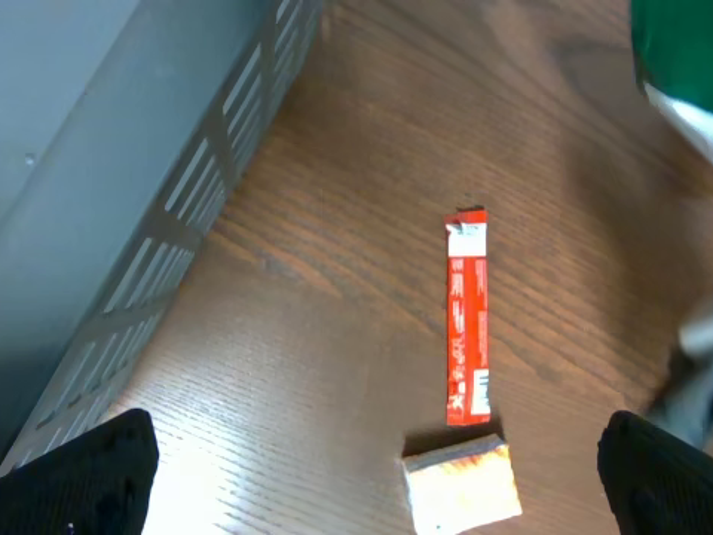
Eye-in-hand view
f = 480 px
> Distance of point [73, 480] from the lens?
7 centimetres
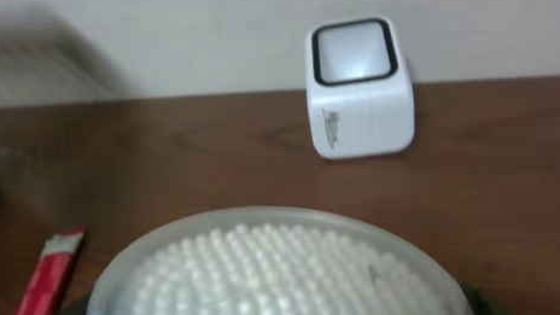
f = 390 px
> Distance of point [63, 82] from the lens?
59 centimetres
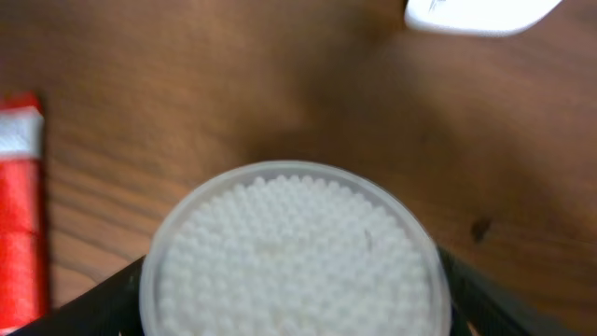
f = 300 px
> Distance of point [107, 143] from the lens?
17 centimetres
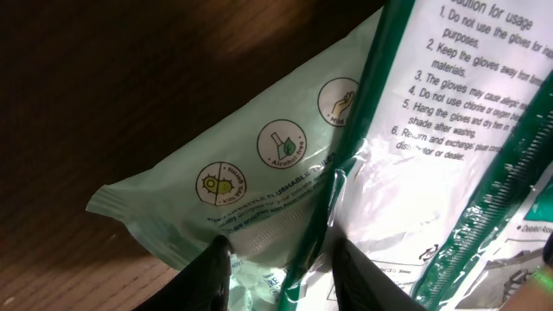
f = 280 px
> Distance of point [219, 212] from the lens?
8 centimetres
